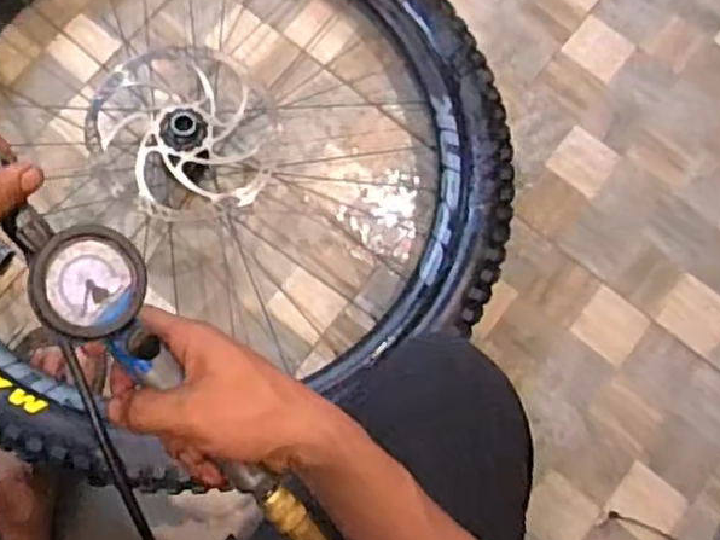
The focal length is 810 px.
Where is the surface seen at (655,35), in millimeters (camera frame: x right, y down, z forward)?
(347, -284, 1025)

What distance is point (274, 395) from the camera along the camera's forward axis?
18.18 inches

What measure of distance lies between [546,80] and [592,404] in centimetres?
37.6

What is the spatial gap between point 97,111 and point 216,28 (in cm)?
19.4

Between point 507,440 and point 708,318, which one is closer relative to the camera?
point 507,440

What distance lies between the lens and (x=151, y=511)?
80.8cm

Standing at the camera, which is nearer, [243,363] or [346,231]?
[243,363]

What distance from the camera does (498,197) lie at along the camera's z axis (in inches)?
34.22

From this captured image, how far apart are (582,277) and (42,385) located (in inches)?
23.07

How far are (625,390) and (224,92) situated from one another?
0.543 metres

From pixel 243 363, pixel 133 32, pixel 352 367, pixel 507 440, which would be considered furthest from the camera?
pixel 133 32

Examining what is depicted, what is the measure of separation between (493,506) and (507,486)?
0.76 inches

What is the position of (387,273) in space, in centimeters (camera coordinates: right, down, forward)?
(2.5, 0.2, 91.2)

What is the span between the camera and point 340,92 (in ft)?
3.119

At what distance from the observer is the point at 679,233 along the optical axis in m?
0.980

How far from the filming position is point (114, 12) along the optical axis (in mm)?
907

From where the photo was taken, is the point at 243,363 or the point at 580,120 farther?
the point at 580,120

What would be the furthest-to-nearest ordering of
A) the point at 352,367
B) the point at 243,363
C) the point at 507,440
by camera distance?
the point at 352,367 → the point at 507,440 → the point at 243,363

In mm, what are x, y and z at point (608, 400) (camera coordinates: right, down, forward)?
(255, 136, 923)

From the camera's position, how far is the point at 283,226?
35.68 inches

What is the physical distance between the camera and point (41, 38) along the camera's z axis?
2.953ft

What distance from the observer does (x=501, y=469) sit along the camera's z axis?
66.2 cm
